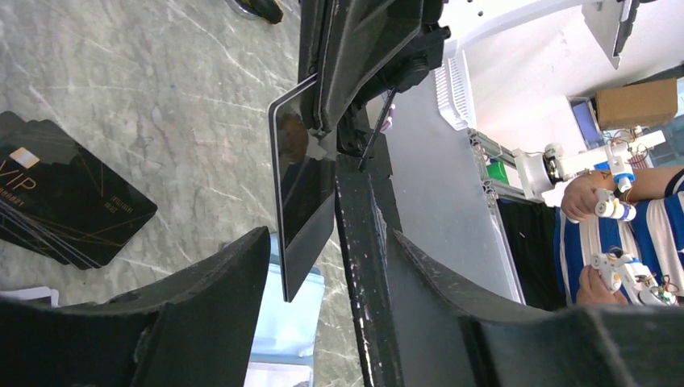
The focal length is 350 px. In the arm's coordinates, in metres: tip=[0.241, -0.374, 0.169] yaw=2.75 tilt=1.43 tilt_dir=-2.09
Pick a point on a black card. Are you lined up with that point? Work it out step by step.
Black card: at (81, 209)
Where the gripper would land, going straight down: (313, 241)
Error right in the picture ~ -0.075 m
Error up in the picture ~ 0.038 m
Picture right, in the arm's axes = (cos(yaw), sin(yaw)) = (cos(2.75), sin(2.75)) = (-0.924, 0.382)
Picture up, in the arm's axes = (-sin(yaw), cos(yaw)) = (-0.382, -0.924)
Move = error right * picture right + error up * picture up = -0.075 * (-0.924, 0.382) + 0.038 * (-0.382, -0.924) = (0.055, -0.064) m
Goal = tip + move = (0.241, -0.374) + (0.055, -0.064) = (0.296, -0.438) m
Distance to move = sqrt(0.055**2 + (-0.064)**2) = 0.084 m
Lined up (within 0.02 m)? 0.084 >= 0.02, so no
